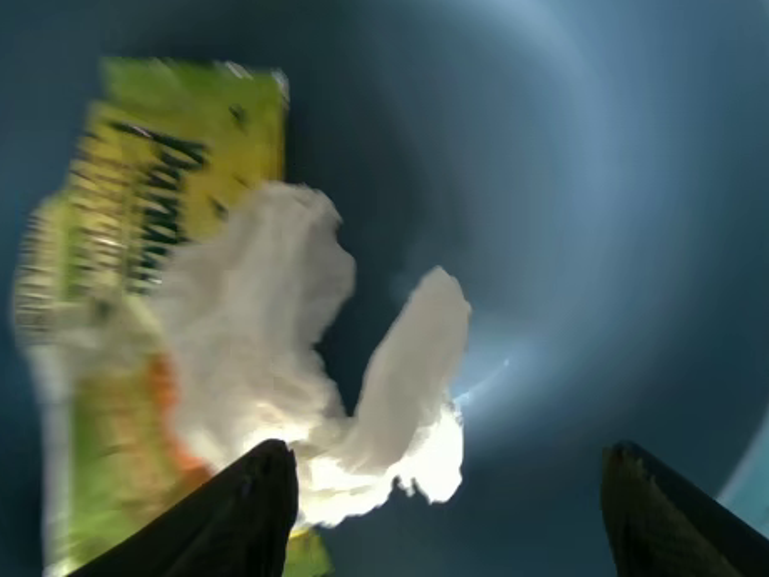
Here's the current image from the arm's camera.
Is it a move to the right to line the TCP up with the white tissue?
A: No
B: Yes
A
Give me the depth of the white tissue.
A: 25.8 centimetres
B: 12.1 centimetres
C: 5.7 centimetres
B
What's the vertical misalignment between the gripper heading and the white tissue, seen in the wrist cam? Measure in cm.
up 1.6 centimetres
